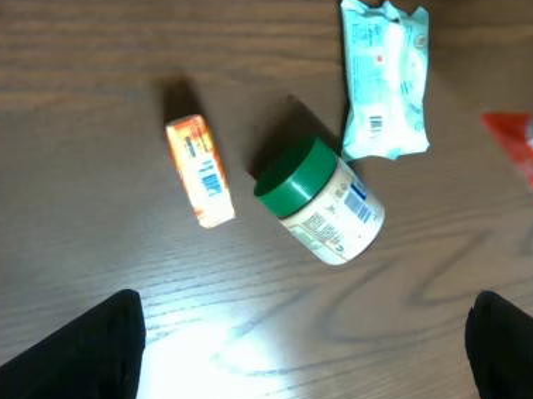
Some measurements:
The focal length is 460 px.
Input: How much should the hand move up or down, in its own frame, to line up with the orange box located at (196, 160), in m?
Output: Shift 0.07 meters down.
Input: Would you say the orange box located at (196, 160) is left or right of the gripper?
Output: Looks like left.
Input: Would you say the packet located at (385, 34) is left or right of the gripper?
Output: Looks like right.
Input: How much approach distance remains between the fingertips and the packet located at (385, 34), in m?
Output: That'd be 0.31 meters.
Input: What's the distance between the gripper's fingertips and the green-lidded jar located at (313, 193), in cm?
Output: Something like 22 centimeters.
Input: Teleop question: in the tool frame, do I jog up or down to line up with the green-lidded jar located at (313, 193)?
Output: Move down.
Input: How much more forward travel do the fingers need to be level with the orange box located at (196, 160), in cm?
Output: About 20 centimeters, forward only.
